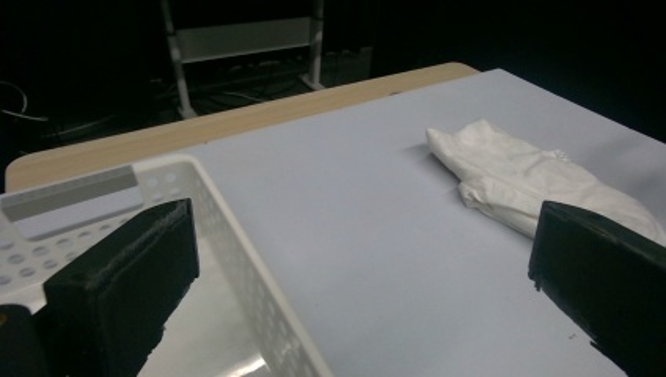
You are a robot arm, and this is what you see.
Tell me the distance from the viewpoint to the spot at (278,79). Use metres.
~2.037 metres
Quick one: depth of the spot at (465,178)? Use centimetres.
~37.9 centimetres
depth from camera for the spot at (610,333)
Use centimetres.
~6.8 centimetres
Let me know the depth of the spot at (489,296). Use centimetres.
~29.4 centimetres
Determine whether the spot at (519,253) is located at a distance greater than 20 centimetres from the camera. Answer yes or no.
yes
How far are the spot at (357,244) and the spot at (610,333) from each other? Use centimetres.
~25.8 centimetres
